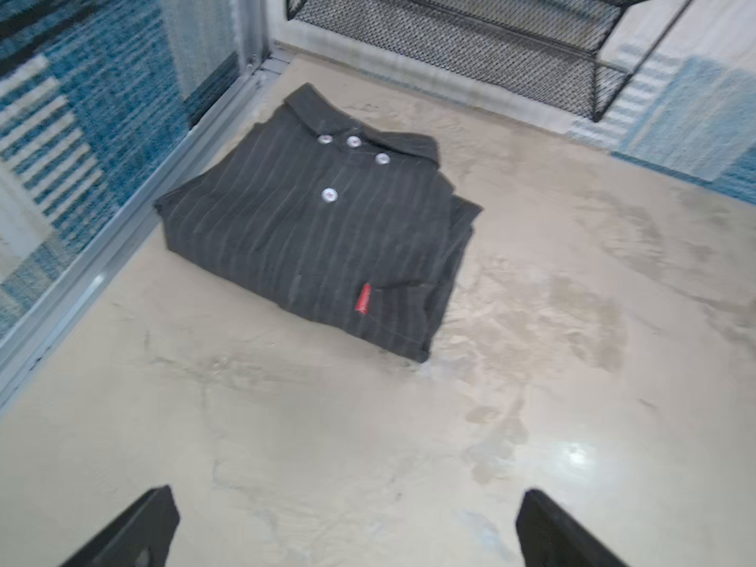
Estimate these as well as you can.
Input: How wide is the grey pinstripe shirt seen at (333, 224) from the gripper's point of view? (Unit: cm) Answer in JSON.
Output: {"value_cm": 22.5}
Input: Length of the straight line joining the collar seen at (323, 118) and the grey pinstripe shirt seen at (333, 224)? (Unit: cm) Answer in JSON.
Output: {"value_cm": 12.9}
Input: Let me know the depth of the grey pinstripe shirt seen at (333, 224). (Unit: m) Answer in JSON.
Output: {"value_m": 0.291}
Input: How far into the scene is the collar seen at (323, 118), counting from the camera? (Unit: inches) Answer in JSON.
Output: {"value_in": 13.9}
